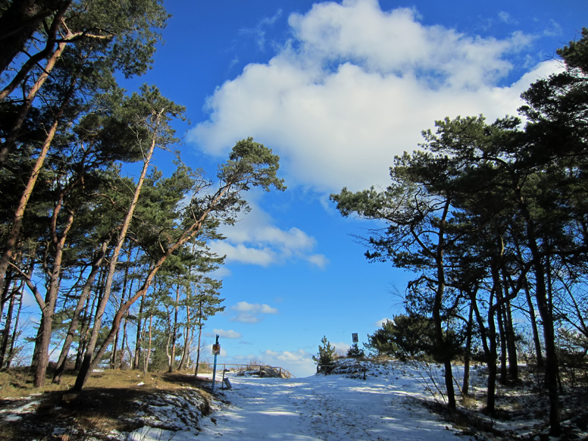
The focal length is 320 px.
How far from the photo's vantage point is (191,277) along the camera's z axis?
24.0 metres

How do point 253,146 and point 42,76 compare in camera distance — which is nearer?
point 42,76

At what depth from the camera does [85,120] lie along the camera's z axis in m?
11.8

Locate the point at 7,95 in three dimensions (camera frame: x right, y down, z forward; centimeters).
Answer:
(-596, -260, 674)

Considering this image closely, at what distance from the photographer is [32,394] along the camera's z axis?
29.8 feet

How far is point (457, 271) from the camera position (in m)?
12.3

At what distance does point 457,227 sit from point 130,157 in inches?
536

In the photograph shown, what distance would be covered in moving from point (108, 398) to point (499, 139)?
46.2 feet

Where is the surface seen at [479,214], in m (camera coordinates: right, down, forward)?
(7.10, -0.23, 12.41)

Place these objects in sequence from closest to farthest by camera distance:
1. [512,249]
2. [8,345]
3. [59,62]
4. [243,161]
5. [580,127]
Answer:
[580,127] → [59,62] → [512,249] → [243,161] → [8,345]

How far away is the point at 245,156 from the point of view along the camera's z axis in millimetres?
14516

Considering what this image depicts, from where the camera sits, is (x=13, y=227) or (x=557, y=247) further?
(x=557, y=247)

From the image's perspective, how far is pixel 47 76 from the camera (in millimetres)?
9312

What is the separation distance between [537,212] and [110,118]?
15075 mm

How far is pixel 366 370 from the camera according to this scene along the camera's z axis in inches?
869

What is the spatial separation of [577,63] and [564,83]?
0.69m

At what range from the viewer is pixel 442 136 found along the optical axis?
1186 cm

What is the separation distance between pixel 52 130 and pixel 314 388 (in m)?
17.4

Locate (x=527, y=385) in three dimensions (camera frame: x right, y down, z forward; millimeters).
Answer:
(11274, 7947, 15625)

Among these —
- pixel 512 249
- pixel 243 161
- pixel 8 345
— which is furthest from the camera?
pixel 8 345

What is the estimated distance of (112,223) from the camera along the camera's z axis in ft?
49.5

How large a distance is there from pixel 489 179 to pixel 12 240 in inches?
521

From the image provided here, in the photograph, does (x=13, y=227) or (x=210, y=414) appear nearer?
(x=13, y=227)
